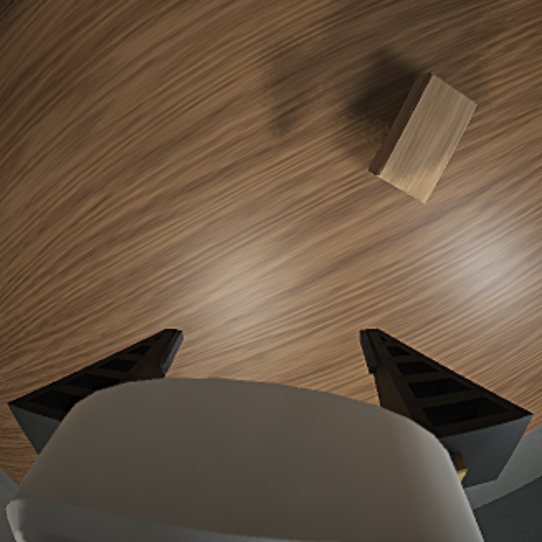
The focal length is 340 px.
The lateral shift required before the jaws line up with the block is 8 centimetres to the right.
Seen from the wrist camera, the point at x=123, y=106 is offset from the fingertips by 11 centimetres to the left.
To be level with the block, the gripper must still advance 8 centimetres.
